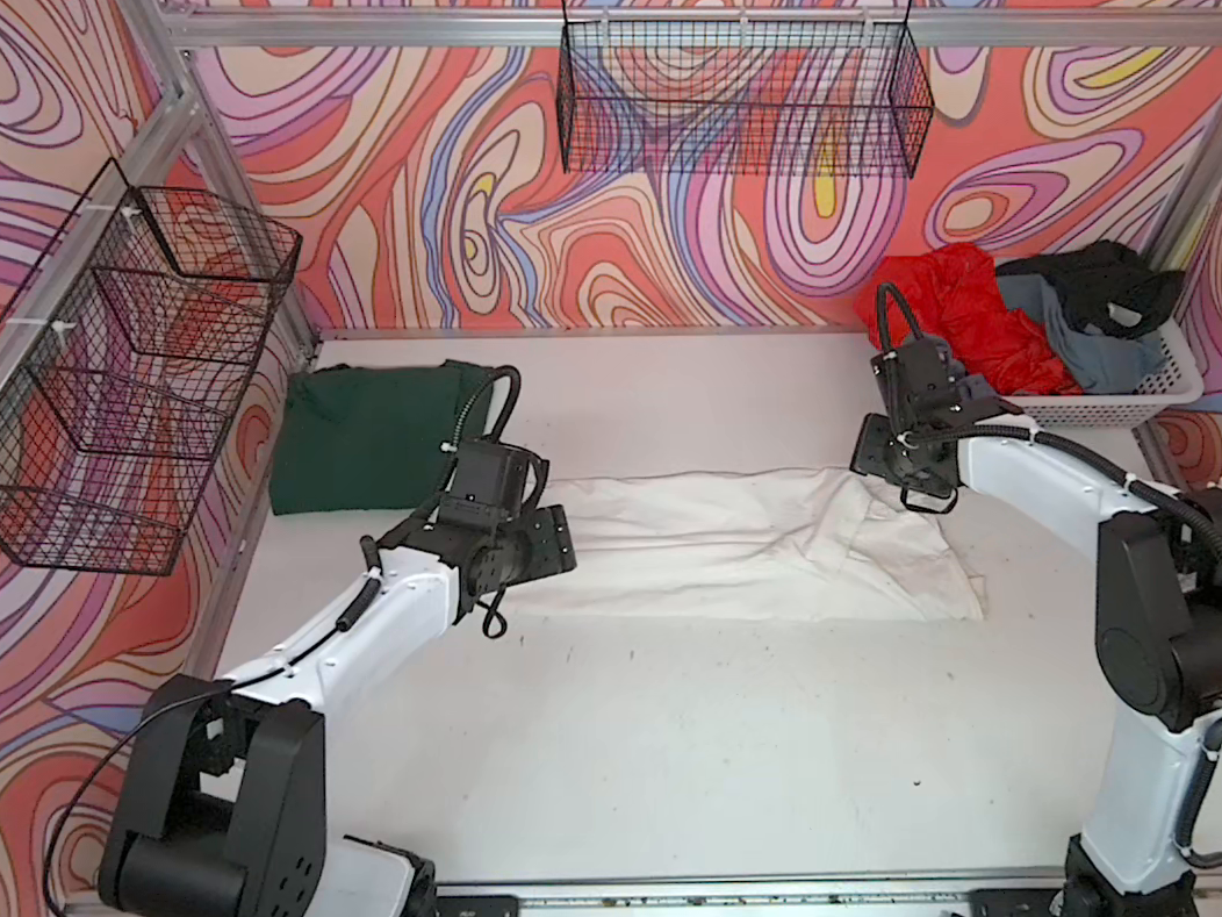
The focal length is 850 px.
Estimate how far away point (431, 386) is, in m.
1.143
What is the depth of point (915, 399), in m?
0.789
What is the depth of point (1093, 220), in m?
1.163
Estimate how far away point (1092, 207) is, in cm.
114.5
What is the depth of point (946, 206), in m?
1.144
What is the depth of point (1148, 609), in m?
0.519
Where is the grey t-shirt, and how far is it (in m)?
(1097, 362), 1.076 m
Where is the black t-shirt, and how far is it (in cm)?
(1109, 291), 113.5 cm
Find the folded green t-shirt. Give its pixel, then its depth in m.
(336, 448), 1.087 m
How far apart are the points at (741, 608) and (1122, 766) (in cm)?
42.3
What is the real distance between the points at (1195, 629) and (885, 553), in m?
0.477
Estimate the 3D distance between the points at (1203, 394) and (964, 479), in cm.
52.5
